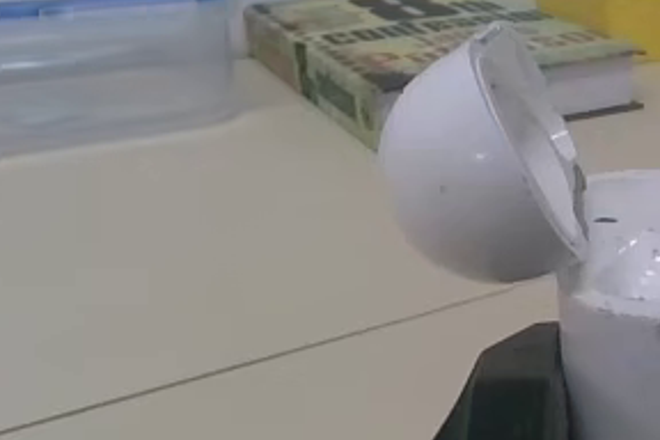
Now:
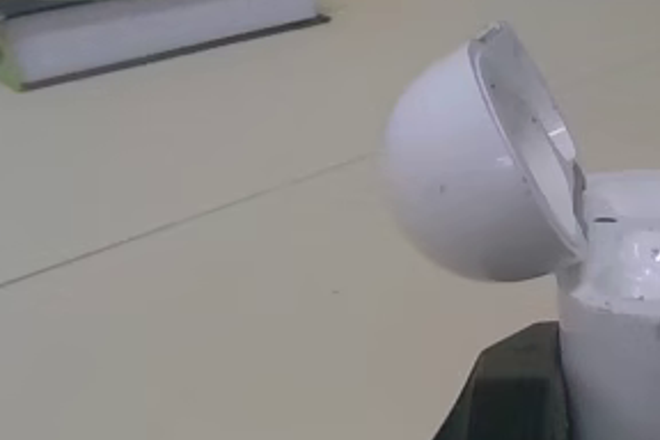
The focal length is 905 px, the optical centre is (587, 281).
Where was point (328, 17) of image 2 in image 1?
[641, 104]
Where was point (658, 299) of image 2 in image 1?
moved
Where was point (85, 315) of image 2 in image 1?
[447, 362]
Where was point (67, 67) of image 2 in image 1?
hidden
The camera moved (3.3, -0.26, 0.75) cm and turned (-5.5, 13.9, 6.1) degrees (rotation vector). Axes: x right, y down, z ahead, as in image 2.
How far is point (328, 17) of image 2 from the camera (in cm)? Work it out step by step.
In image 1: (641, 104)
Lens distortion: small
Corrected for the turn = (641, 104) rotated by (5.5, -13.9, -6.1) degrees = (393, 14)
Parallax in x = 393 - 328 = 65 px
Pixels from centre = 393 - 587 = -194 px
Depth = (focal length × move right - pixels from centre × move ahead) / parallax = (905 × 3.3 - (-194) × 0.75) / 65 = (2986.5 - (-145.5)) / 65 = 3132 / 65 = 48.2 cm
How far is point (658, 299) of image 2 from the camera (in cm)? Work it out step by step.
In image 1: it moved, so can't triangulate
Estimated depth ≈ 7.5 cm
